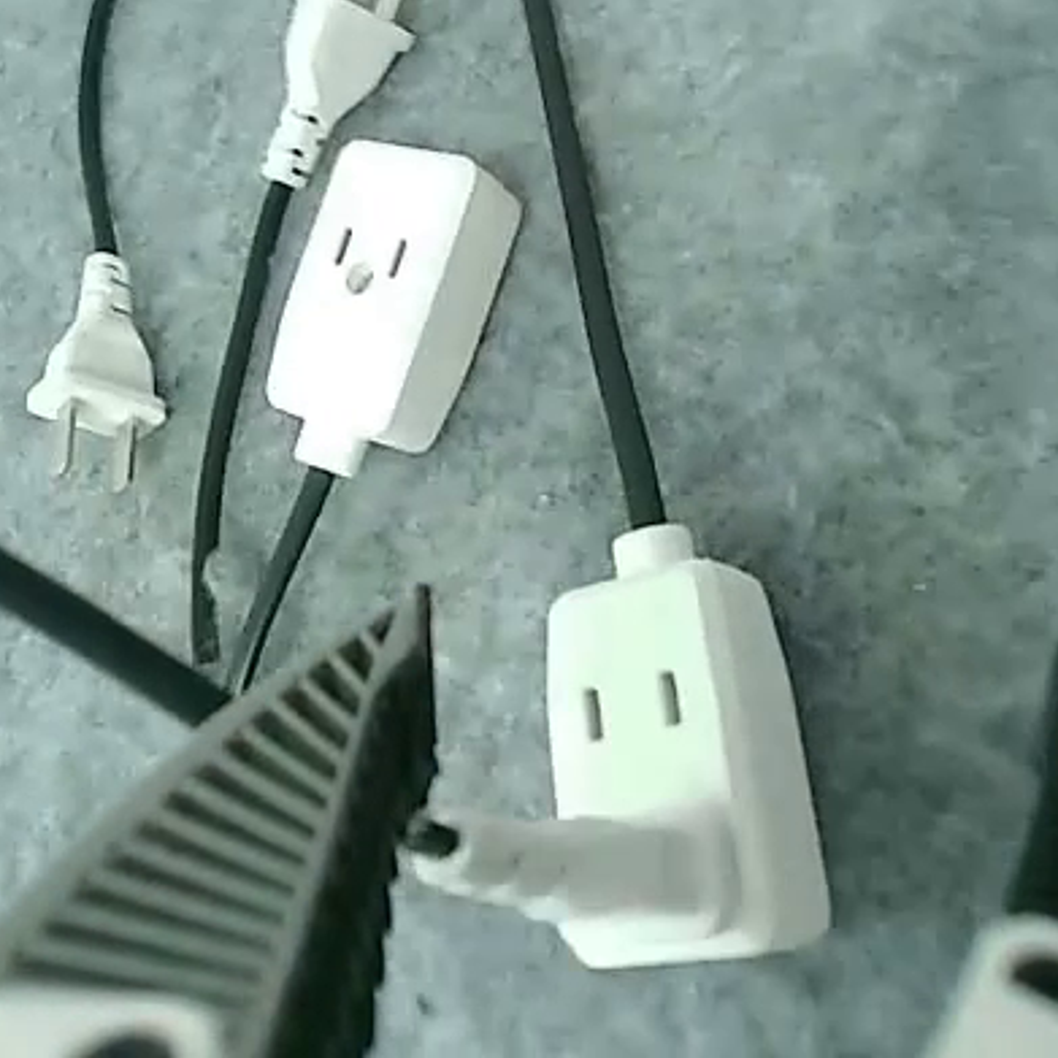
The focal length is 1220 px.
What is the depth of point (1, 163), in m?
0.305
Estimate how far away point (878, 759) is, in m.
0.164
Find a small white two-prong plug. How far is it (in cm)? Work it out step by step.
Pixel: (342, 44)
Edges: (286, 45), (390, 62)
Span in the image = sqrt((390 - 286)**2 + (62 - 45)**2) = 105 px
Physical span ~ 2.0 cm
Depth = focal length * physical span / span in the image = 1220 * 2.0 / 105 = 23.2 cm
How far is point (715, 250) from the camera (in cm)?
19.9
